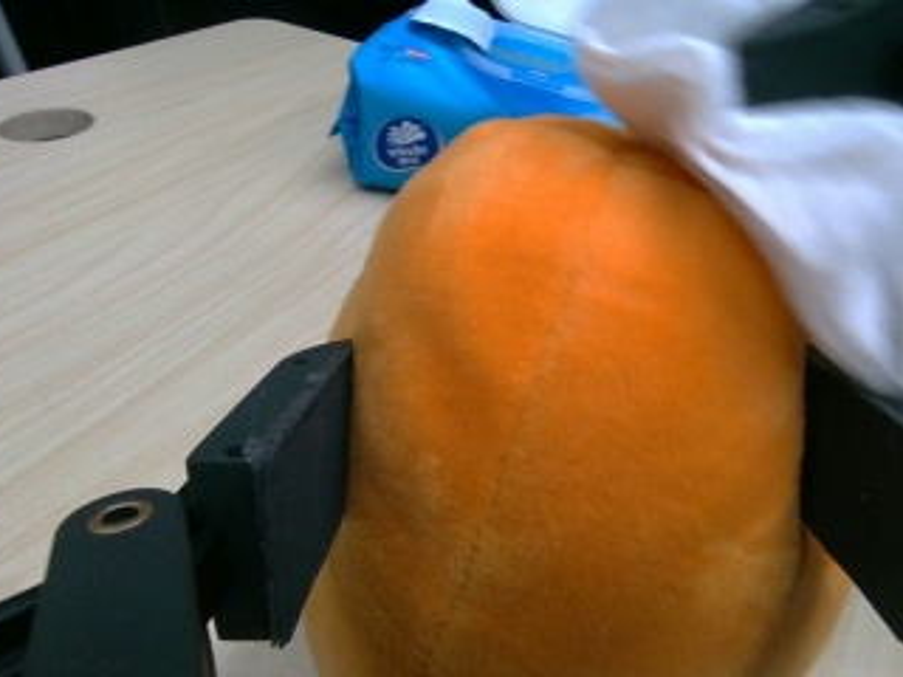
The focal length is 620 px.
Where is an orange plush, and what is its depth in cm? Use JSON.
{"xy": [574, 543], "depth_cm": 7.6}
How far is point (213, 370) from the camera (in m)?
0.229
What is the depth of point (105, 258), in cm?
27.4
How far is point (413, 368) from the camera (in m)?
0.084
